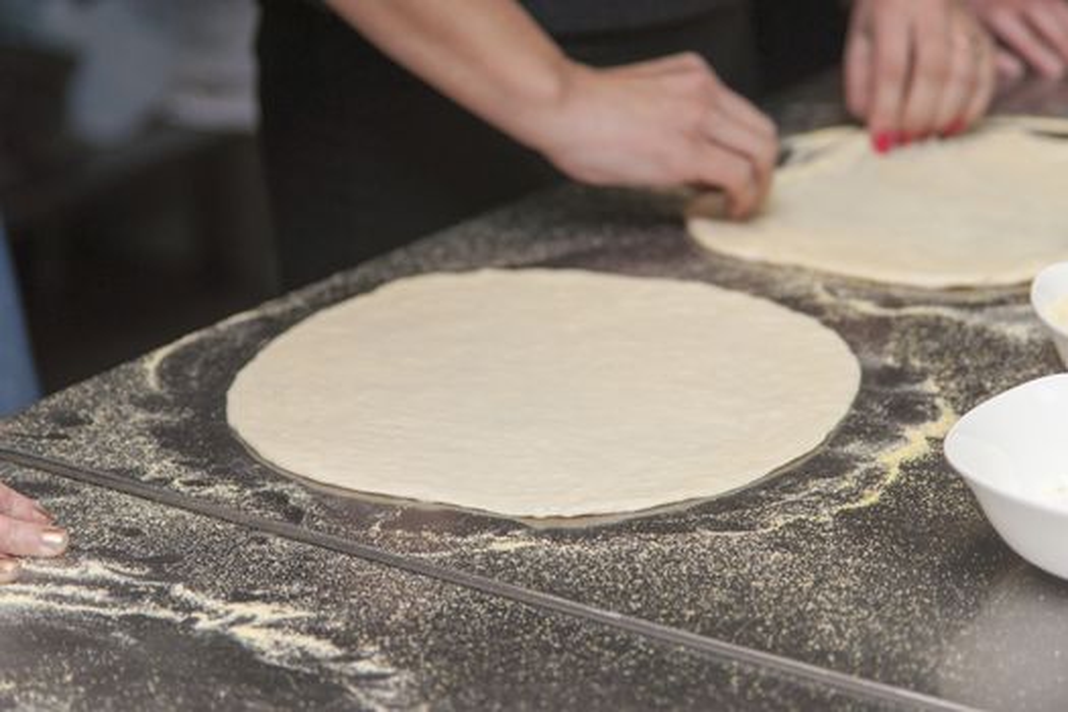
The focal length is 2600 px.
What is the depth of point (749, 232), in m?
1.620
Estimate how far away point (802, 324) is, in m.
1.477
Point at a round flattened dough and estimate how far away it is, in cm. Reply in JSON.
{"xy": [546, 393], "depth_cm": 140.5}
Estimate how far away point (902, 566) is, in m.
1.214
